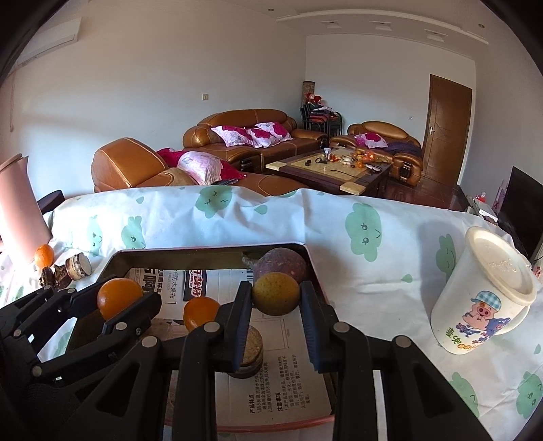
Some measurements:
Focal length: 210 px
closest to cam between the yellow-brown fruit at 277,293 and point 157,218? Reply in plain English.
Of the yellow-brown fruit at 277,293 and point 157,218, the shallower in depth is the yellow-brown fruit at 277,293.
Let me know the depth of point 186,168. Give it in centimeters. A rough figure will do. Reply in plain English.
Point 186,168 has a depth from the camera of 118 centimeters.
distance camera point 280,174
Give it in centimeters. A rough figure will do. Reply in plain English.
From where the picture was taken, point 280,174 is about 154 centimeters away.
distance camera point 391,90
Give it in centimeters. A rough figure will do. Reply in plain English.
From where the picture was taken, point 391,90 is about 275 centimeters away.
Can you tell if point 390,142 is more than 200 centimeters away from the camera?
yes
